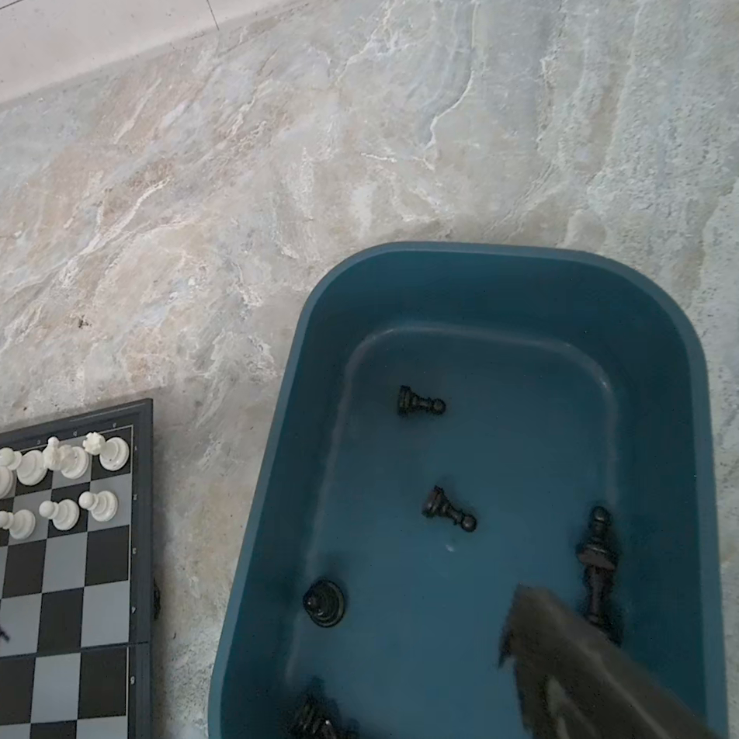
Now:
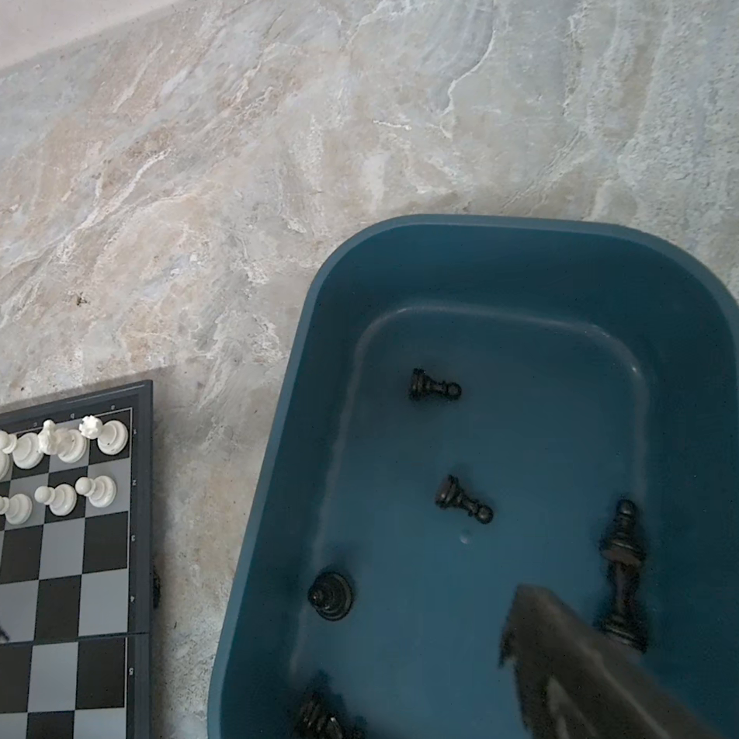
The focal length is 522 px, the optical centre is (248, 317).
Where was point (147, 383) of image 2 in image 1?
[147, 402]
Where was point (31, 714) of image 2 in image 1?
[34, 725]
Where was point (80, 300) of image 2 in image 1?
[81, 322]
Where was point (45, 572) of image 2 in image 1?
[48, 585]
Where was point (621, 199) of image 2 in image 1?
[591, 227]
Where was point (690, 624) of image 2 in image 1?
[658, 620]
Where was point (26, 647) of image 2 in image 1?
[29, 659]
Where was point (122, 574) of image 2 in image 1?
[123, 586]
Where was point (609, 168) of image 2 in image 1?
[580, 198]
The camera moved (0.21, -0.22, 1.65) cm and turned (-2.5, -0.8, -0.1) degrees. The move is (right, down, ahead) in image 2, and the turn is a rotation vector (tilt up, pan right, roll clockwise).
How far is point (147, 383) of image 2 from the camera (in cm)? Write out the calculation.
Same point in image 1: (147, 402)
Lens distortion: small
With the camera's turn undone = (147, 402) rotated by (2.5, 0.8, 0.1) degrees = (155, 378)
Shift in x = 155 - 147 = 8 px, too small to triangulate
Depth: about 31.3 cm
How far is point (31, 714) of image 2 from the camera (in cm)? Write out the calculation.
Same point in image 1: (34, 725)
Lens distortion: small, but non-square pixels can throw off triangulation
Depth: about 26.1 cm
